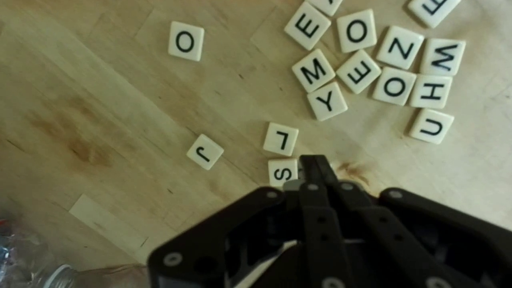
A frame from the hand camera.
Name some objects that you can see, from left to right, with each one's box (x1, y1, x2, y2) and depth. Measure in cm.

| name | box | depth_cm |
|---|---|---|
| clear plastic bottle | [0, 220, 78, 288] | 23.3 |
| white letter tile | [168, 22, 204, 61] | 16.9 |
| white letter tile | [186, 134, 224, 170] | 19.3 |
| white letter tile | [263, 122, 299, 156] | 18.5 |
| white letter tile | [268, 159, 298, 188] | 19.3 |
| white letter tile | [284, 2, 331, 50] | 16.1 |
| white letter tile | [292, 49, 336, 93] | 16.8 |
| white letter tile | [308, 82, 348, 121] | 17.4 |
| white letter tile | [336, 50, 382, 94] | 16.6 |
| white letter tile | [337, 9, 377, 53] | 15.9 |
| white letter tile | [373, 67, 416, 106] | 16.7 |
| white letter tile | [377, 26, 424, 70] | 16.0 |
| white letter tile | [410, 109, 454, 144] | 17.3 |
| white letter tile | [410, 75, 452, 109] | 16.7 |
| white letter tile | [420, 38, 466, 76] | 16.0 |

